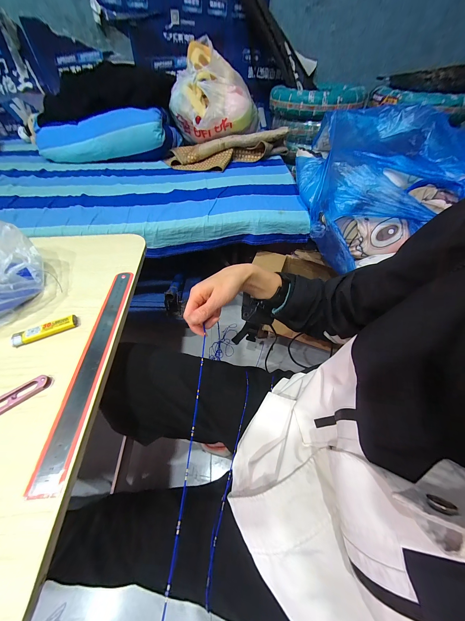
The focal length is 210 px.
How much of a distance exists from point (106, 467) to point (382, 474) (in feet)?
2.444

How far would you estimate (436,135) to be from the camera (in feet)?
1.912

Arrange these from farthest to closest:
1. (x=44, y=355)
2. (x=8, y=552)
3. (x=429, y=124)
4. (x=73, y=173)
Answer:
(x=73, y=173)
(x=429, y=124)
(x=44, y=355)
(x=8, y=552)

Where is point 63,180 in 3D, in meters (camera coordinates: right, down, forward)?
(-0.604, -0.465, 0.760)

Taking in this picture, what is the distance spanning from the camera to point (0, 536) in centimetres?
18.8

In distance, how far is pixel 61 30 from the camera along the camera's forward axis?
87.5cm

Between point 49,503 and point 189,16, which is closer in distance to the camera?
point 49,503

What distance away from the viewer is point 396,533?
166 millimetres

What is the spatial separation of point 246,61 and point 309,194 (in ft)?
3.036

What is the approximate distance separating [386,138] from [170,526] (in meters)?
1.115

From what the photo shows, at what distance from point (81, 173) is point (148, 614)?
1.288m

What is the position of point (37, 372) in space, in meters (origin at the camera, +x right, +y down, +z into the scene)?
(-0.264, 0.083, 0.286)

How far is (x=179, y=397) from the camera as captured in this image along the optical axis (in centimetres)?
37.6

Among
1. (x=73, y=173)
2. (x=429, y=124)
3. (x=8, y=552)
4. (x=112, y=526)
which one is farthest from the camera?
(x=73, y=173)

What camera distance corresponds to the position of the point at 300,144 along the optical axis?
930 millimetres

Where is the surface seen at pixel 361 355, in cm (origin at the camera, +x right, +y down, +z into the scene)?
(13.4, 4.7, 22.0)

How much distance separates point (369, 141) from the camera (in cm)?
64.3

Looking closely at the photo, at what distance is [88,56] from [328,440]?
64.49 inches

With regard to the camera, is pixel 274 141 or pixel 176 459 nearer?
pixel 176 459

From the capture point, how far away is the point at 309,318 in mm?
382

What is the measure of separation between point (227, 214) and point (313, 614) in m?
0.757

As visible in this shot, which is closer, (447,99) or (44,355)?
(44,355)

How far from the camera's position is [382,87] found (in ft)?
2.984
